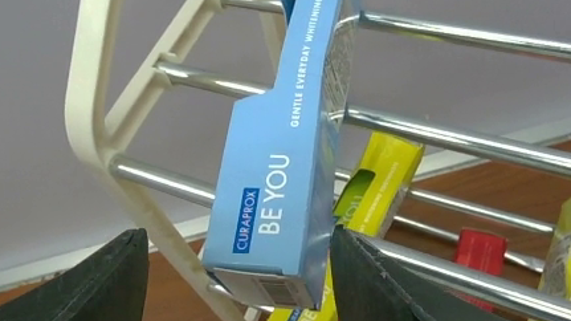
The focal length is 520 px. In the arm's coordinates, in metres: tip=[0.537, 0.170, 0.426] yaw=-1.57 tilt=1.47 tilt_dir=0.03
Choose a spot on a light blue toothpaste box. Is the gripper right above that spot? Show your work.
Light blue toothpaste box: at (265, 248)
Going straight down, the gripper lands at: (244, 251)
Offset right in the image ≈ 0.007 m
Offset up in the image ≈ 0.000 m
Image right, in the arm's axes = (cos(yaw), sin(yaw)) = (cos(-1.57), sin(-1.57)) = (0.001, -1.000)
Image up, in the arm's axes = (-sin(yaw), cos(yaw)) = (1.000, 0.001)
Move = offset right × image right + offset up × image up = 0.007 × (0.001, -1.000) + 0.000 × (1.000, 0.001) = (0.000, -0.007) m
New position = tip + move = (0.537, 0.170) + (0.000, -0.007) = (0.537, 0.163) m
Distance to move = √(0.000² + (-0.007)²) = 0.007 m
Lined up (within 0.02 m)? 0.007 < 0.02, so yes
